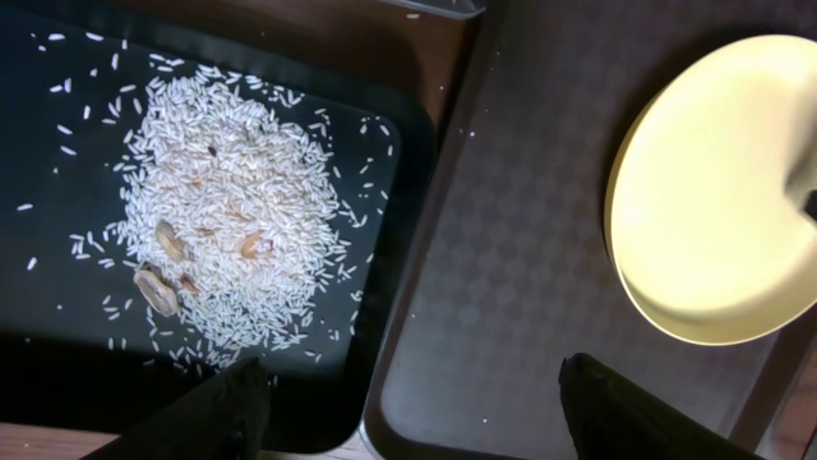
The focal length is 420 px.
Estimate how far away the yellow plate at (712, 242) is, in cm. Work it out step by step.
Physical size ≈ 18.8 cm
Edge pixels: (711, 54), (711, 344)
Size in pixels = 344 - 54 = 290 px
Distance from the camera = focal length × physical size / size in pixels = 420 × 18.8 / 290 = 27.2 cm
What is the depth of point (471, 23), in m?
0.218
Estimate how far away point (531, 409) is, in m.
0.277
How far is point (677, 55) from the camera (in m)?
0.241
